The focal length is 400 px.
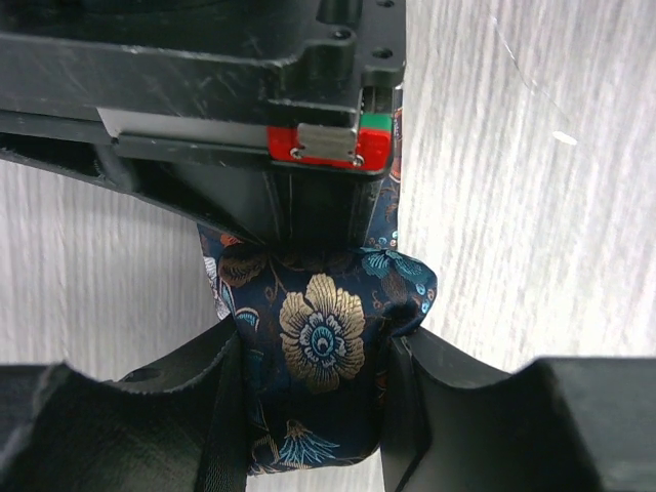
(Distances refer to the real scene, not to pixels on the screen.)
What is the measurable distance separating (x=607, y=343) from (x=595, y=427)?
0.173 meters

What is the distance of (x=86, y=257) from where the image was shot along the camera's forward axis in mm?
153

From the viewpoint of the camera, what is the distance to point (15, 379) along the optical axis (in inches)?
1.28

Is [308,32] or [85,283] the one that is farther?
[85,283]

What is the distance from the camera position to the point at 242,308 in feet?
0.344

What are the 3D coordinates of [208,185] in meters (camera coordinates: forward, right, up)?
(0.107, -0.032, 0.017)

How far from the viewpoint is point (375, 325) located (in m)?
0.104

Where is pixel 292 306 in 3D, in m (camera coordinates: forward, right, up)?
(0.104, -0.009, -0.015)

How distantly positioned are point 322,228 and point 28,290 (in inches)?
4.94

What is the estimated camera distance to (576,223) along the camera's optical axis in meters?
0.160

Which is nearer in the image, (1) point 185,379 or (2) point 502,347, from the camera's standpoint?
(1) point 185,379

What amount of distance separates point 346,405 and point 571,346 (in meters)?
0.118

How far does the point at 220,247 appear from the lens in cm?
12.9

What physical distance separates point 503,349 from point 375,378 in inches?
3.54

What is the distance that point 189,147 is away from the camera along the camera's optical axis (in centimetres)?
7.2

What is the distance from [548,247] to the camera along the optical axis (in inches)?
6.36

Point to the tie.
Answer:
(324, 333)

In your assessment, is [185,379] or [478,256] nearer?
[185,379]
